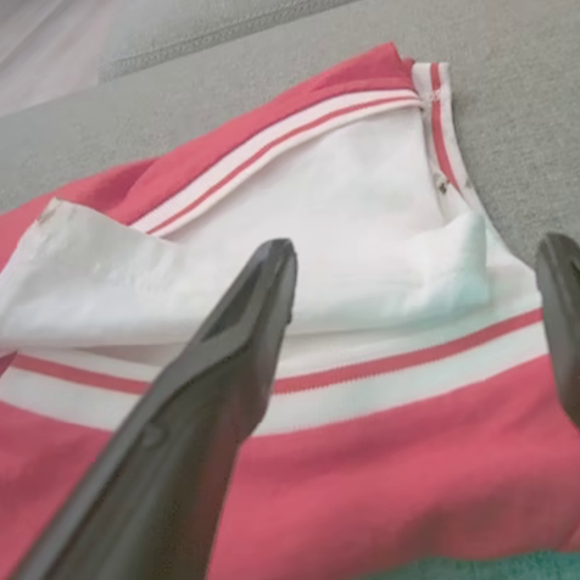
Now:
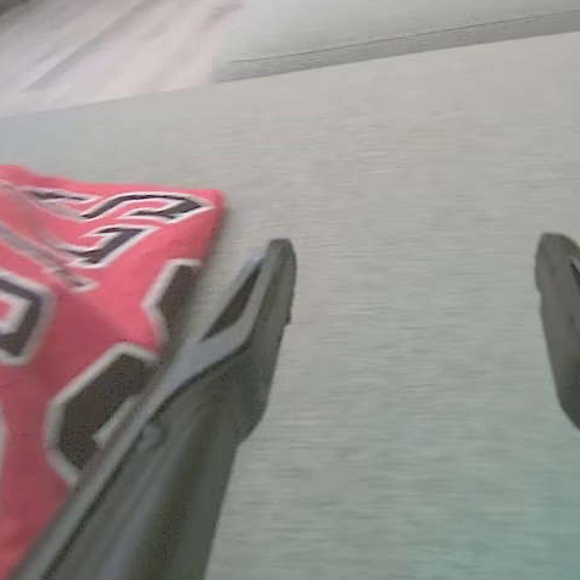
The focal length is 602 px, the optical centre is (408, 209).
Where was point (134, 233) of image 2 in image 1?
moved
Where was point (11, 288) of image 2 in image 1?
moved
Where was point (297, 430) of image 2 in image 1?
hidden
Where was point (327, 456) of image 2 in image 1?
hidden
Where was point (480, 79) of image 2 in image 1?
[343, 38]
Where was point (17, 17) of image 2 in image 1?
out of view
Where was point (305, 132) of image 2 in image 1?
[158, 124]
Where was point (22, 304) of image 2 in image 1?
moved
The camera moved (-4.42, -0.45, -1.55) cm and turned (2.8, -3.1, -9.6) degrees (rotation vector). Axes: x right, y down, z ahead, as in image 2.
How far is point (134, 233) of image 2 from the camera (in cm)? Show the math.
Same point in image 1: it moved, so can't triangulate
Depth ≈ 22.9 cm
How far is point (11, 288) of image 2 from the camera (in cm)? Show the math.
Same point in image 1: it moved, so can't triangulate
Depth ≈ 16.7 cm
